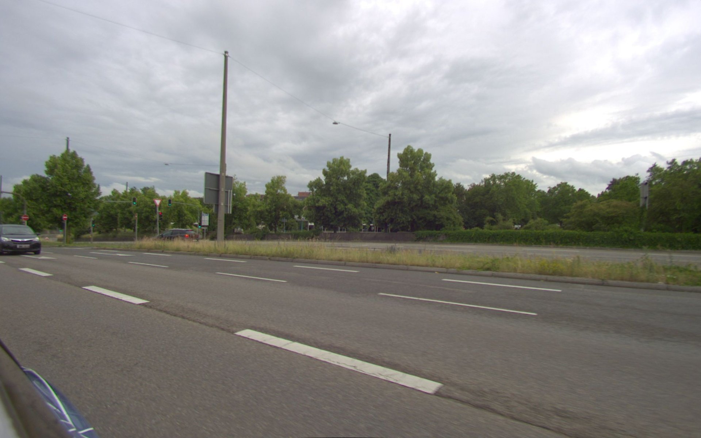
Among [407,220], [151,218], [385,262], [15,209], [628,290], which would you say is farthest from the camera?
[151,218]

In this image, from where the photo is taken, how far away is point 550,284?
10.6 metres

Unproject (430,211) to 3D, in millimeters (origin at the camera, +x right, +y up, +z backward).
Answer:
(8431, 629, -35892)

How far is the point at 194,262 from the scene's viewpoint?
617 inches

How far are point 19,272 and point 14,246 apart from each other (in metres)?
10.5

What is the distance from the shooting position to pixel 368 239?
38541mm

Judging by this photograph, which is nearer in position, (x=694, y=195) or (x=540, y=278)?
(x=540, y=278)

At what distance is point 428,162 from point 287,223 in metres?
20.4

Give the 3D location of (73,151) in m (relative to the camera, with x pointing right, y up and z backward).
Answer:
(-28.94, 6.87, -38.86)

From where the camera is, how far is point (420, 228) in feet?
130

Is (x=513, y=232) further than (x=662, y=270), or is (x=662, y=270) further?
(x=513, y=232)

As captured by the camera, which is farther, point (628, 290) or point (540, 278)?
point (540, 278)

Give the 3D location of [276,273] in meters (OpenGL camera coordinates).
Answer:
(-2.20, -1.77, -11.75)

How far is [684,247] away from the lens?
2457 centimetres

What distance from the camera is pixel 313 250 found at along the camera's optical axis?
62.0ft

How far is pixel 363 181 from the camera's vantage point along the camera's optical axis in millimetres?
43061

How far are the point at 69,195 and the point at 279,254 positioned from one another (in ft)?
109

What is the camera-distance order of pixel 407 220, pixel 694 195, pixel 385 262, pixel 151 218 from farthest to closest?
1. pixel 151 218
2. pixel 407 220
3. pixel 694 195
4. pixel 385 262

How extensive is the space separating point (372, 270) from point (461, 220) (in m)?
23.6

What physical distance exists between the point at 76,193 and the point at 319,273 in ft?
122

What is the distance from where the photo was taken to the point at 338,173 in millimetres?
42882

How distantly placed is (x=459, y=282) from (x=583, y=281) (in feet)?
11.7

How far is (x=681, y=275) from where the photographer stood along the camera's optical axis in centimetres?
1064
